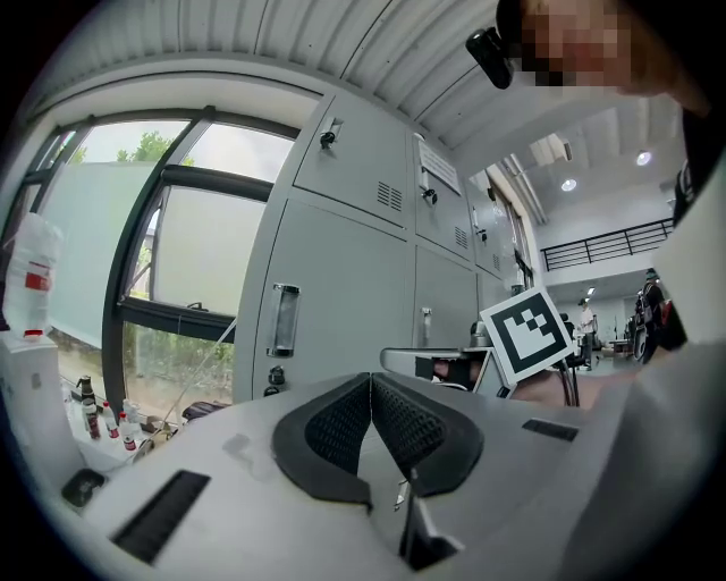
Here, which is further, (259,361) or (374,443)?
(374,443)

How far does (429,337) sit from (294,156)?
1.573 ft

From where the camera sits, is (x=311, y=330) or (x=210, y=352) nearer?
(x=311, y=330)

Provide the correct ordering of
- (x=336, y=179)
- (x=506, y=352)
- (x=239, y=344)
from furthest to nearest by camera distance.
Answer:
(x=336, y=179) → (x=239, y=344) → (x=506, y=352)

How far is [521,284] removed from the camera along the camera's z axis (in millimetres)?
683

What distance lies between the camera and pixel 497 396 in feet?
0.332

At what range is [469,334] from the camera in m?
0.456

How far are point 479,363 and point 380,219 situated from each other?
313 mm

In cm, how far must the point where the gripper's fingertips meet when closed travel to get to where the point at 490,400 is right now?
7.0

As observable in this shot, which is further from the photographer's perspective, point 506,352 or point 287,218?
point 287,218

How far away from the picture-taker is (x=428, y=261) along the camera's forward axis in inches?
15.81

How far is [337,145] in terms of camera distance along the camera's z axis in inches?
12.56

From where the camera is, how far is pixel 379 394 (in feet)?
0.309

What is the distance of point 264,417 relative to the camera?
56 mm

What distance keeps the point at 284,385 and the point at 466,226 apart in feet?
2.229

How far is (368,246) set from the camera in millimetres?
323

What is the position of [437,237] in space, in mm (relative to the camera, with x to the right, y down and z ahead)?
(195, -143, 435)

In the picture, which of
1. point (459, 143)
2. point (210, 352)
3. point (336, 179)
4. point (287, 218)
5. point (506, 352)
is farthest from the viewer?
point (459, 143)

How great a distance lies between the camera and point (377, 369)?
30.0 centimetres

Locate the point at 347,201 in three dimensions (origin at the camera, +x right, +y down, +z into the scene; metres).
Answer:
(-0.035, -0.175, 0.314)

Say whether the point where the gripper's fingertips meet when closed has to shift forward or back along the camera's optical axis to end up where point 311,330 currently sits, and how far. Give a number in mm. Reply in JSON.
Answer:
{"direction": "forward", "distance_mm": 144}

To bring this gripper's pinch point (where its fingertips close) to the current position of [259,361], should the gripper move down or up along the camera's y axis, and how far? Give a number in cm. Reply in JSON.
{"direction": "down", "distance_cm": 4.9}

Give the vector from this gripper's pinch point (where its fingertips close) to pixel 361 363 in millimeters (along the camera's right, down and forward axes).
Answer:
(-15, 76, 177)

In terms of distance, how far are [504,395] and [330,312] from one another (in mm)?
244

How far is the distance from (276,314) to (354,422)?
7.81 inches

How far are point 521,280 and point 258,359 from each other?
3.476 feet

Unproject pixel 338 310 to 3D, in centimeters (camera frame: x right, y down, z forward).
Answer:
(-4.4, 3.4, 28.0)
